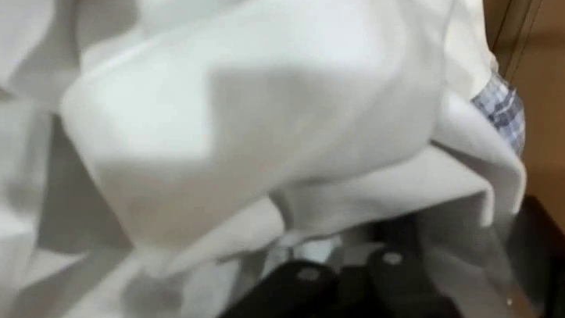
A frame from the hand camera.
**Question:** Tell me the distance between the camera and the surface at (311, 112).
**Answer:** 127 millimetres

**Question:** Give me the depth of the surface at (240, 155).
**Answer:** 133 millimetres

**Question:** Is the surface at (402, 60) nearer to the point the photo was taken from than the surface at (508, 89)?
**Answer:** yes

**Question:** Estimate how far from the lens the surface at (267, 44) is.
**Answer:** 125 millimetres

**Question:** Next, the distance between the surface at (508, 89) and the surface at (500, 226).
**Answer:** 173 millimetres

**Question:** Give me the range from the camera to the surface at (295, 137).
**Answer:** 129 millimetres

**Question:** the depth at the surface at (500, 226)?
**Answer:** 152 millimetres

